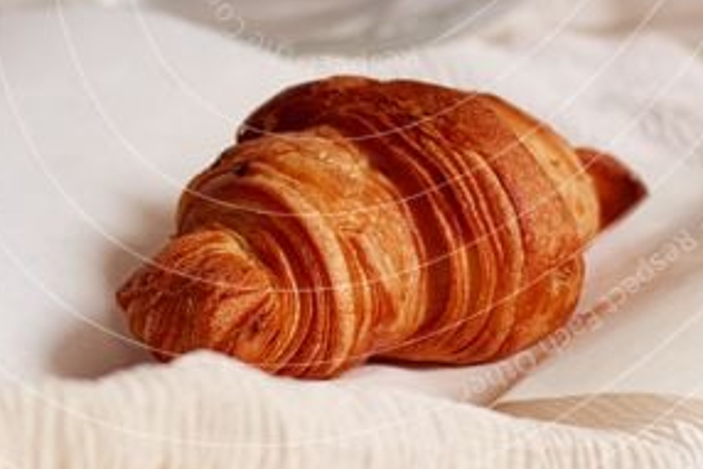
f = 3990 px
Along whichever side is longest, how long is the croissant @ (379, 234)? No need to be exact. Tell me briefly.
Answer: Estimated 0.11 m.
